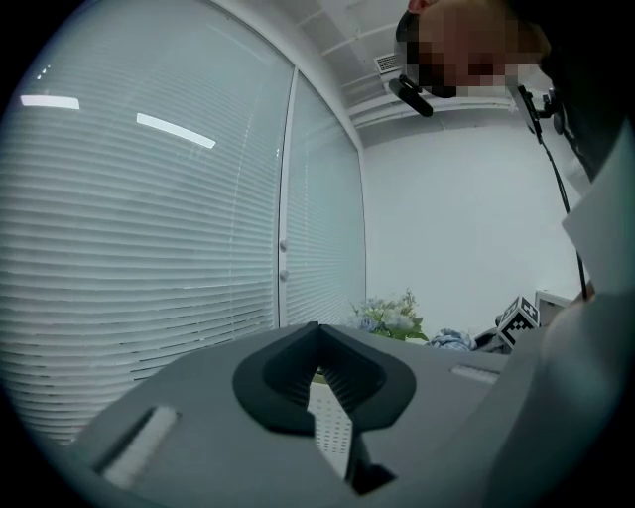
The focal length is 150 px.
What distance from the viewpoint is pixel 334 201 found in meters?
0.938

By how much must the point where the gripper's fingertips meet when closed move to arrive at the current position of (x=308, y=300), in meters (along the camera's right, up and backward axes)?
(-0.051, -0.163, -0.546)

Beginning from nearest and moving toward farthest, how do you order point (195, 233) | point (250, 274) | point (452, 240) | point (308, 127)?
point (195, 233), point (250, 274), point (308, 127), point (452, 240)

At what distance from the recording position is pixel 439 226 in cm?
124.4

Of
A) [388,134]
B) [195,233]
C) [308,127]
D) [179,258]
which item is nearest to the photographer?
[179,258]

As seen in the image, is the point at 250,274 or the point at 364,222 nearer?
the point at 250,274

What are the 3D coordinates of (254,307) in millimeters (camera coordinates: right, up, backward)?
(-202, -176, -442)

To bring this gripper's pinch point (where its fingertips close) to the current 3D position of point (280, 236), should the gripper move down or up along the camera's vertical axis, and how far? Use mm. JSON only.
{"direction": "up", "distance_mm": 110}

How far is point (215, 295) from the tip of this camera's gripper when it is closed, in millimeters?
368

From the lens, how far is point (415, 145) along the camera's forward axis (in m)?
1.400

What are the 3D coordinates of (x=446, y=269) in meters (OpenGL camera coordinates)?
(1.254, -0.166, -1.178)

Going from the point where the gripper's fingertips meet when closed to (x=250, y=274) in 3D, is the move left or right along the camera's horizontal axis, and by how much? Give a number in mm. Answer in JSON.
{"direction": "left", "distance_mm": 216}

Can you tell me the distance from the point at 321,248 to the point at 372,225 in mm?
1019

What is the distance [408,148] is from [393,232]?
1115mm

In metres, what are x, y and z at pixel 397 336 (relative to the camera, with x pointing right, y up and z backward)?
(0.204, -0.217, -0.325)

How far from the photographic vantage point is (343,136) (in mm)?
1195

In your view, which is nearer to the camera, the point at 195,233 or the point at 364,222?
the point at 195,233

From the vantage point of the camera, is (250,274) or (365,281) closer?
(250,274)

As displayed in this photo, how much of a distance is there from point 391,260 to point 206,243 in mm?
1529

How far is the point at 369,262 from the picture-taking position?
1528mm

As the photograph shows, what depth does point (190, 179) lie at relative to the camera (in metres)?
0.288

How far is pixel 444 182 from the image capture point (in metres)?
1.224

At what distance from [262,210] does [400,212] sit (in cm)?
146.5

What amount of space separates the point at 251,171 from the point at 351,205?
918mm

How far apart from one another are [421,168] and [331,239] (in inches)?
58.34

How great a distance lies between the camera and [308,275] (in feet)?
2.177

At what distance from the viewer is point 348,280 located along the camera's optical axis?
107.5 centimetres
